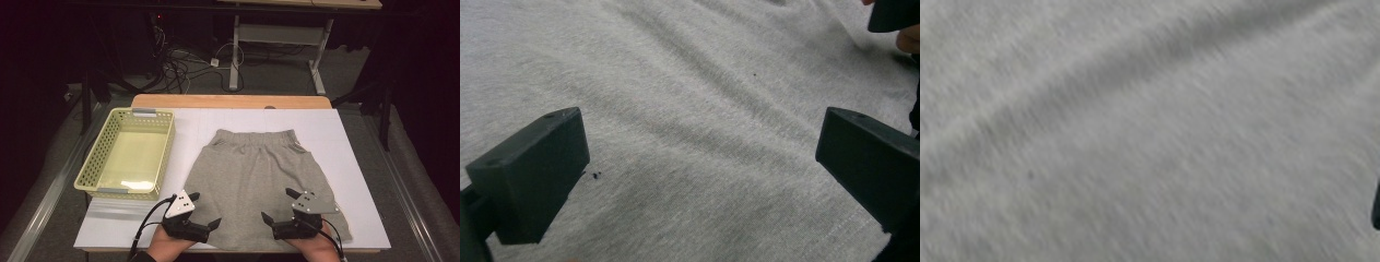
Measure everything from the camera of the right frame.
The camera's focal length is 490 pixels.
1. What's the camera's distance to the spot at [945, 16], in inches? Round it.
9 in
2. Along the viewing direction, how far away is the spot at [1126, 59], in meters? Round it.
0.22 m
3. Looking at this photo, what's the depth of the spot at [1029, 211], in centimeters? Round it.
16 cm
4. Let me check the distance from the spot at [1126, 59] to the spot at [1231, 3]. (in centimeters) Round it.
7 cm
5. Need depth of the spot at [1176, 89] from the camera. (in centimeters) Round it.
20 cm
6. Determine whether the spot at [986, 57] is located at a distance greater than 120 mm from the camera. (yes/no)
Yes
